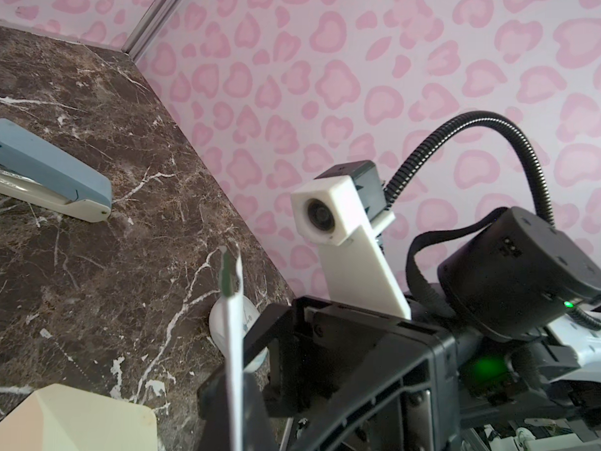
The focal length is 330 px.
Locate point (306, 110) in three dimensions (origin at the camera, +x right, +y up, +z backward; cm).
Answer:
(0.7, 23.0, -70.4)

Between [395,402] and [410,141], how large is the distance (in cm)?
60.4

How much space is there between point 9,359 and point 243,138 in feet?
1.93

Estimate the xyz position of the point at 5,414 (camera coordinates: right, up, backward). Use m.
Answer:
(-0.235, -0.142, -0.231)

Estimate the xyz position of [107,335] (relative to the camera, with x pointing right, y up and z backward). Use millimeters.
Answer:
(-210, -112, -333)

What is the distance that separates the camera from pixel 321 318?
0.20m

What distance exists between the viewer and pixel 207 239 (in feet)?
1.89

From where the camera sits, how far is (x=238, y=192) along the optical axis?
78.2 cm

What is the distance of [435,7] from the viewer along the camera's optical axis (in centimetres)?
62.1

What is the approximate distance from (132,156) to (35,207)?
0.21 m

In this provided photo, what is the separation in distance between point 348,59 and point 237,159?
0.31 metres

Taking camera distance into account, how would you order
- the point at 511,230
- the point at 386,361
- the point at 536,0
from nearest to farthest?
the point at 386,361
the point at 511,230
the point at 536,0

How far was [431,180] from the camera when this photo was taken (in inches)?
27.91

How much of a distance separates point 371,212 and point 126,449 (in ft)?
1.01

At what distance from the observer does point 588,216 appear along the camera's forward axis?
68.8 cm

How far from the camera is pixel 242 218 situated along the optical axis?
0.72 m

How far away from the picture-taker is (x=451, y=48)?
0.64 metres

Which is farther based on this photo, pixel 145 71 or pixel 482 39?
pixel 145 71

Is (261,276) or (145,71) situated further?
(145,71)

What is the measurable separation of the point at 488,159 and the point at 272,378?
621 millimetres

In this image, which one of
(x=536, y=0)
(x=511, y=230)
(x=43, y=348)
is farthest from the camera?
(x=536, y=0)

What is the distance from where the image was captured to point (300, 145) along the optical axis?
2.387 feet
